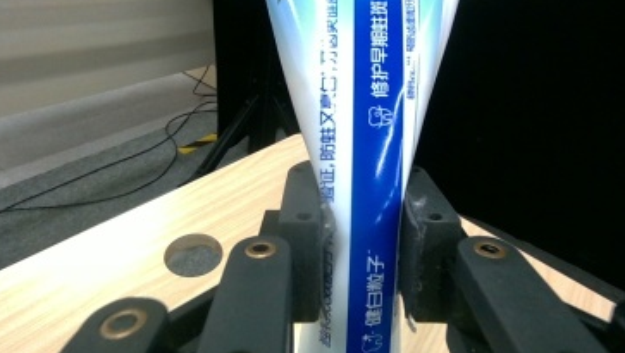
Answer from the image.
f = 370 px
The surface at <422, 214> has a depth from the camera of 8.0 centimeters.
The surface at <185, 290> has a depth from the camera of 30.5 centimeters.
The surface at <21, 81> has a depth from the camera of 115.1 centimeters.
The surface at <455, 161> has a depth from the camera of 82.1 centimeters.
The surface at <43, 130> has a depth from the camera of 152.7 centimeters.
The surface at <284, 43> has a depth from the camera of 8.6 centimeters.
